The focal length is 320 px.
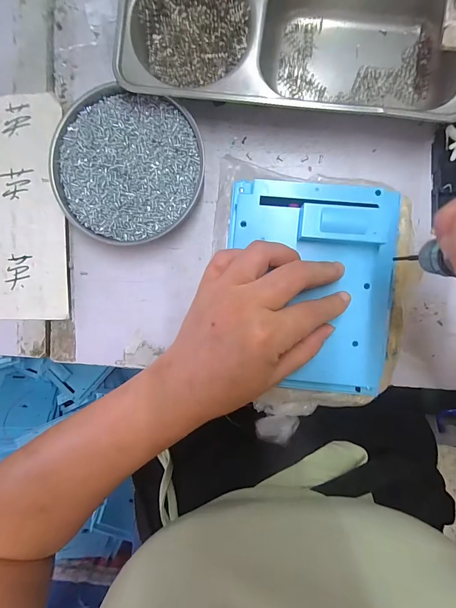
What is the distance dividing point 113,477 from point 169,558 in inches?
2.49

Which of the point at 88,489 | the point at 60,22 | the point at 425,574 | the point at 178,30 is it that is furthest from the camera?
the point at 60,22

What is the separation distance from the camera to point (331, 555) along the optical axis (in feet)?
0.626

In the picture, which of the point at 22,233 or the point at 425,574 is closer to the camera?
the point at 425,574

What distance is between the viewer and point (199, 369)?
8.17 inches

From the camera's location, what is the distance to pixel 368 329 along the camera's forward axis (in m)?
0.243

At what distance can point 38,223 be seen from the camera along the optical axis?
30.4 cm

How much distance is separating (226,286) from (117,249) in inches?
6.06

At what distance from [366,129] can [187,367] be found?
0.258m

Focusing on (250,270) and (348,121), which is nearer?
(250,270)

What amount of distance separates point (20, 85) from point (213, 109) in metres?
0.185

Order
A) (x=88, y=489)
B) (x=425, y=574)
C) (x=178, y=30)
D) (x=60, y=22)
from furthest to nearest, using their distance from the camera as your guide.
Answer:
(x=60, y=22) → (x=178, y=30) → (x=88, y=489) → (x=425, y=574)

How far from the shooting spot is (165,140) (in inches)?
11.05

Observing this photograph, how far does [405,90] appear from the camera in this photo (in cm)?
27.4

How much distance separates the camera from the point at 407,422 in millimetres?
383

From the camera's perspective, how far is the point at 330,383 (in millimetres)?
247

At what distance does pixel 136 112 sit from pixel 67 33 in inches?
4.39

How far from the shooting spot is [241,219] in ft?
0.798

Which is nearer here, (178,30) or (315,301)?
(315,301)

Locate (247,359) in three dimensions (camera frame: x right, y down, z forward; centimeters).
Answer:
(1.2, 3.3, 18.9)

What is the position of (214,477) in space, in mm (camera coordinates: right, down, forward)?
(-16, 209, 383)

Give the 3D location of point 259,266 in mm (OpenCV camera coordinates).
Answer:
(21, -25, 210)

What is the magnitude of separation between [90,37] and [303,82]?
7.89 inches
